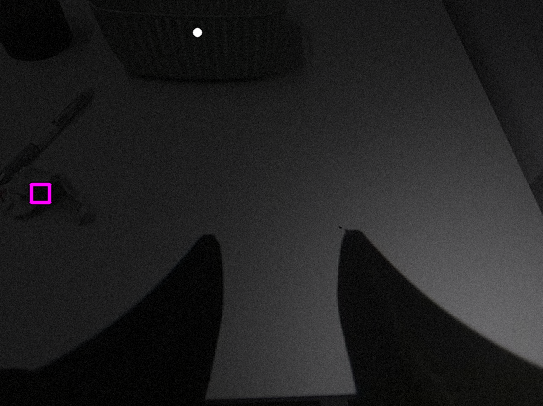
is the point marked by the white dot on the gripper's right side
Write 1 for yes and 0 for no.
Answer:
0
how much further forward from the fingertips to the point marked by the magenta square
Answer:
24.3 centimetres
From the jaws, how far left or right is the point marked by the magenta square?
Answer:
left by 20.3 centimetres
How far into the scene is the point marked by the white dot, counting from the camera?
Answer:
43.4 centimetres
